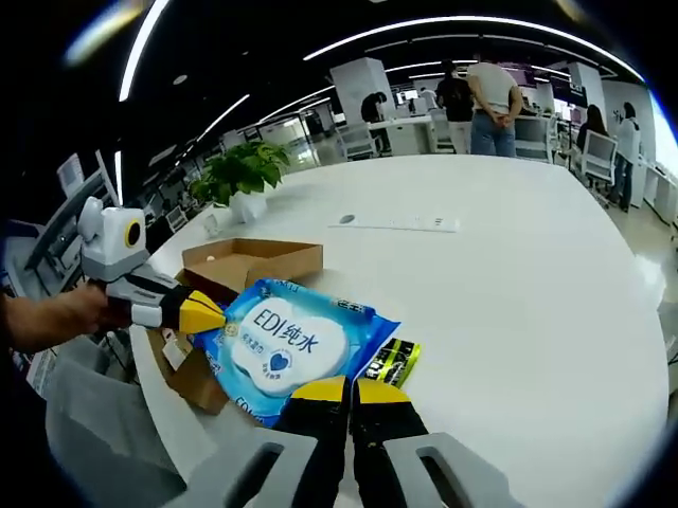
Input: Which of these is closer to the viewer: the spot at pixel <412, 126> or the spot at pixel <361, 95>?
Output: the spot at pixel <412, 126>
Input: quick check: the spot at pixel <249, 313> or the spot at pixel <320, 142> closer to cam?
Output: the spot at pixel <249, 313>
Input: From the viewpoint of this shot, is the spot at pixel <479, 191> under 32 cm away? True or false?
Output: false
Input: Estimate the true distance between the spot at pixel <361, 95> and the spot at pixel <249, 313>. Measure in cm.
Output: 588.0 cm
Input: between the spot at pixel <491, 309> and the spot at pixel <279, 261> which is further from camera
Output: the spot at pixel <279, 261>
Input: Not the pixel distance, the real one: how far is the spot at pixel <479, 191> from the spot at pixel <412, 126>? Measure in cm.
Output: 266.7 cm
